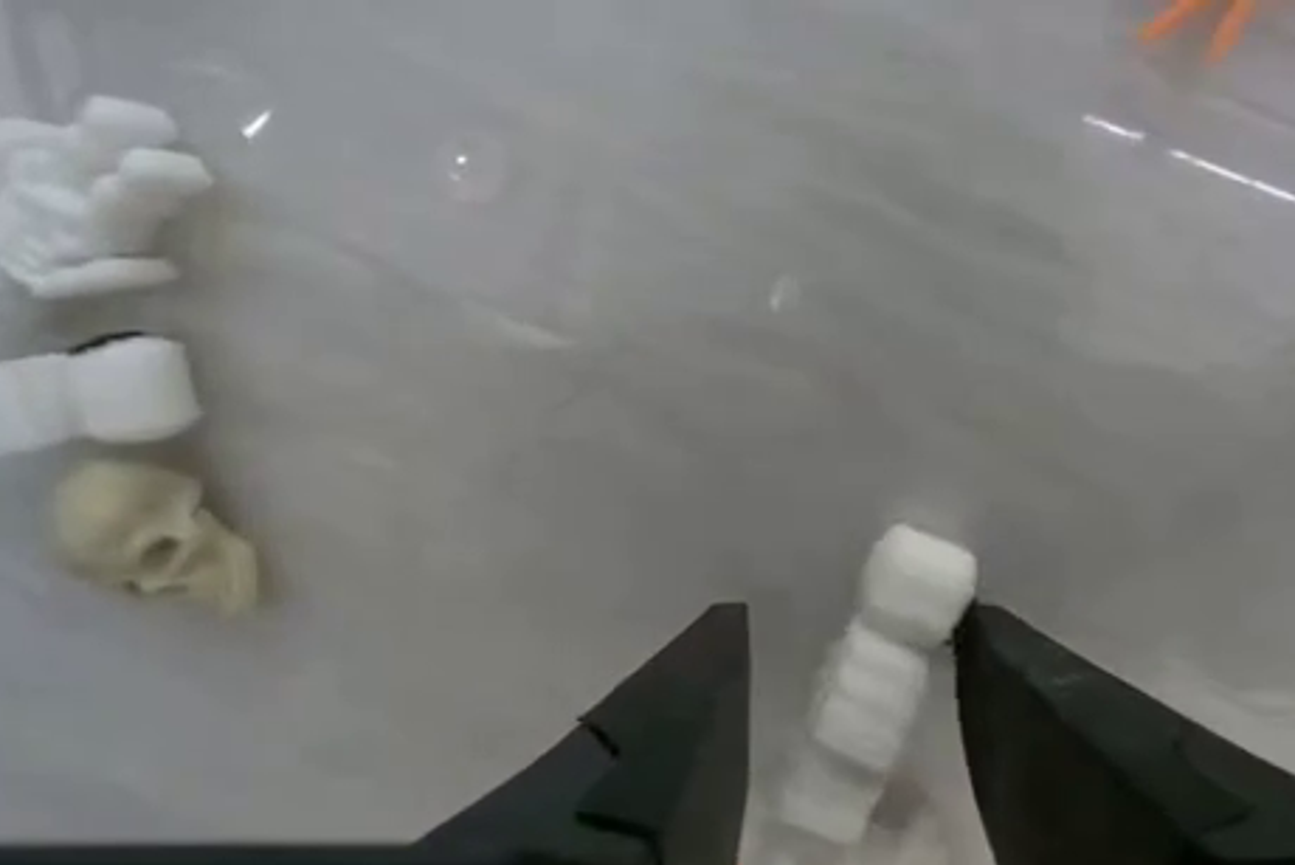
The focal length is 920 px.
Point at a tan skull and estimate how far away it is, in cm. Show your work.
Pixel: (153, 536)
Edge pixels: (145, 595), (174, 468)
Size in pixels = sqrt((174 - 145)^2 + (595 - 468)^2) = 130 px
Real size: about 1.6 cm
Distance = focal length * real size / size in pixels = 920 * 1.6 / 130 = 11.3 cm
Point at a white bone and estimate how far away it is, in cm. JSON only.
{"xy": [21, 401], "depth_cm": 10.1}
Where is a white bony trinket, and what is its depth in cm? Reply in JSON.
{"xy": [885, 655], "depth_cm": 10.6}
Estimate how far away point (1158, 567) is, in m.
0.11
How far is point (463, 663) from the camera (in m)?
0.12
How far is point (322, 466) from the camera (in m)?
0.11
